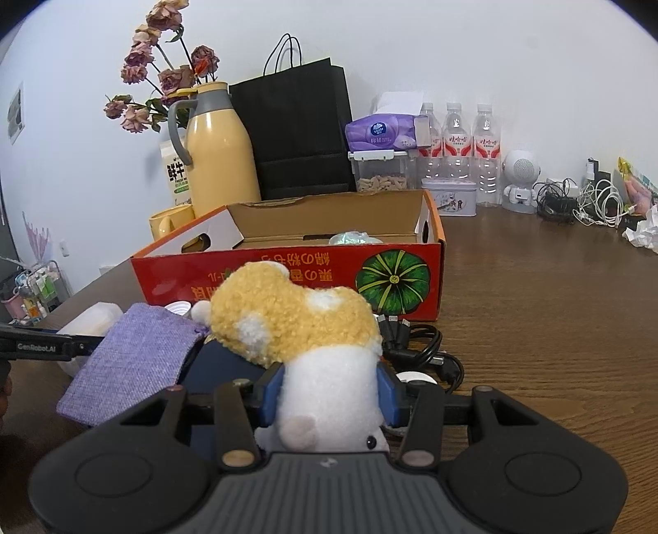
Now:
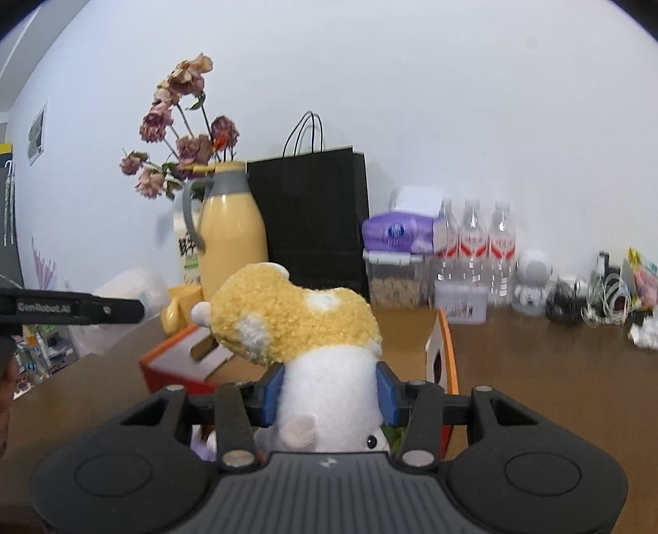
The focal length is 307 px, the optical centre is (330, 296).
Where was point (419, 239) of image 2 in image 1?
[401, 134]
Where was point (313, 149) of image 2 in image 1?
[293, 66]
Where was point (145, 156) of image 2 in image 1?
[128, 98]
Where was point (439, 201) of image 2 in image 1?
[420, 103]
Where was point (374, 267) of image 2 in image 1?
[359, 164]
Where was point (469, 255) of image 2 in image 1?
[454, 154]
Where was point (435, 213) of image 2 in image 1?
[417, 113]
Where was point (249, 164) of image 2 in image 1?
[231, 87]
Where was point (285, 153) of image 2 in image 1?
[265, 73]
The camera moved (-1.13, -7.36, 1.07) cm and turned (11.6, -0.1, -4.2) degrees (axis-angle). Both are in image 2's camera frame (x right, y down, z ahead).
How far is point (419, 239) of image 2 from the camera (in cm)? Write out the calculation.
In image 1: (401, 134)
Lens distortion: too large to triangulate
Depth by eye ≈ 50.3 cm
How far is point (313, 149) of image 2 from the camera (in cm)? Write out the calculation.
In image 1: (293, 66)
Lens distortion: too large to triangulate
Depth by eye ≈ 65.7 cm
